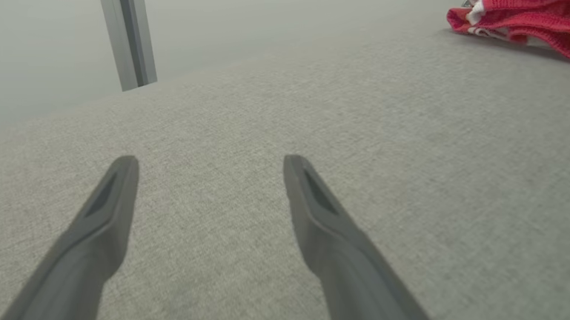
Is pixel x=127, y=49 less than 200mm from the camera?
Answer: Nope
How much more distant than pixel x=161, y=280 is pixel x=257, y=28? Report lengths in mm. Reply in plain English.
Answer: 576mm.
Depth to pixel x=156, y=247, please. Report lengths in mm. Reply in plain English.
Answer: About 151mm from the camera.
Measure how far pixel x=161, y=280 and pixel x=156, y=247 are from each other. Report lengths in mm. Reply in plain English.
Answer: Close to 17mm.
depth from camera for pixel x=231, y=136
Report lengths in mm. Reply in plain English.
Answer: Maybe 226mm.
